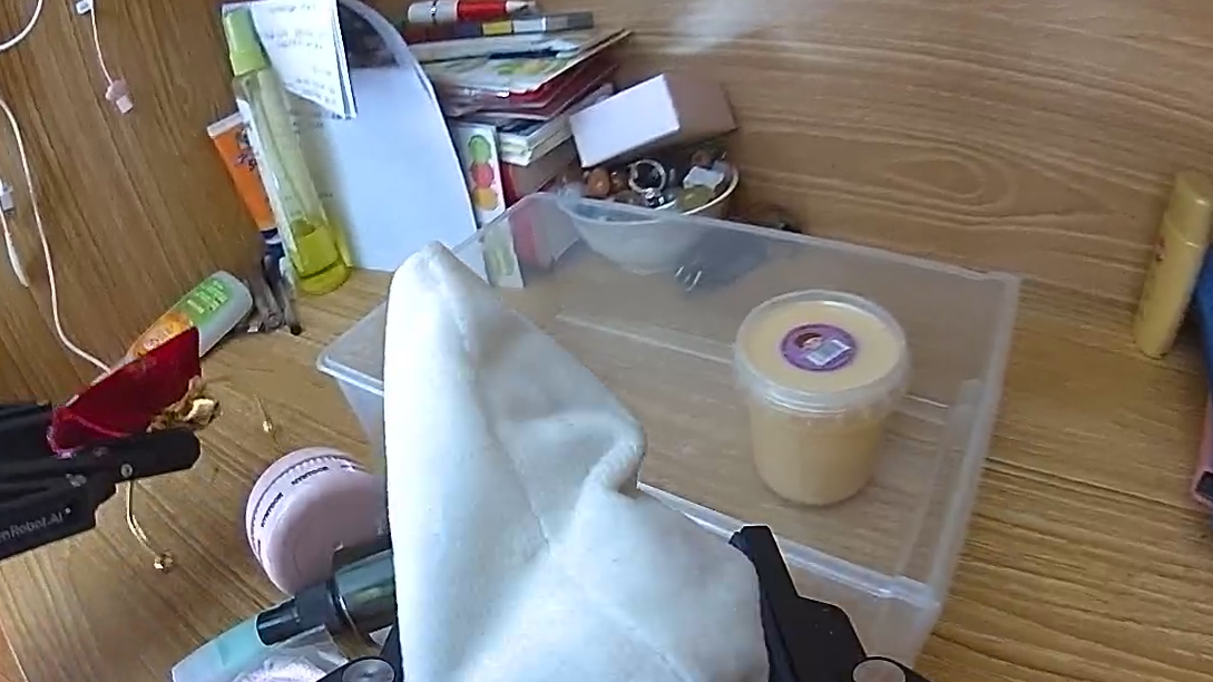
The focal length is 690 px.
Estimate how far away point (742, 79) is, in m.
0.397
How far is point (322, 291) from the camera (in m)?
0.477
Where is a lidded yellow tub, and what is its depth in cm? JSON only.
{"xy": [815, 407], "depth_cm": 23.0}
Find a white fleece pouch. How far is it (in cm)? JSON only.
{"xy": [549, 585], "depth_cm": 7.9}
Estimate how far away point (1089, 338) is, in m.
0.328
